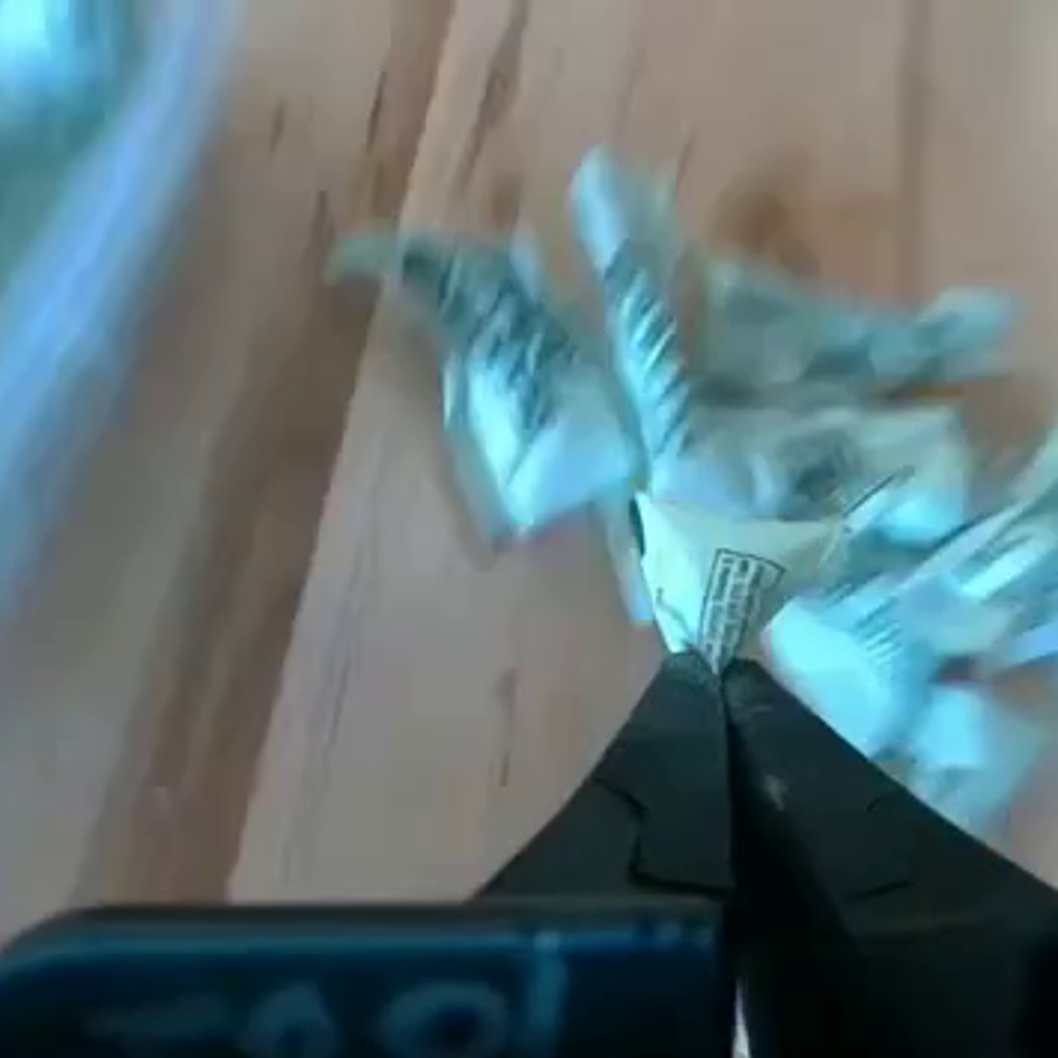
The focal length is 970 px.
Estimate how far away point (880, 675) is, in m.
0.15
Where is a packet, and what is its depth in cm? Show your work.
Position in the image: (531, 418)
Endpoints: (419, 236), (577, 509)
Apparent size = sqrt((577 - 419)**2 + (509 - 236)**2) = 315 px
Real size ~ 5.0 cm
Distance = focal length * real size / apparent size = 970 * 5.0 / 315 = 15.4 cm
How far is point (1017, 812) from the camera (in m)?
0.16
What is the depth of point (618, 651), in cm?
14.6
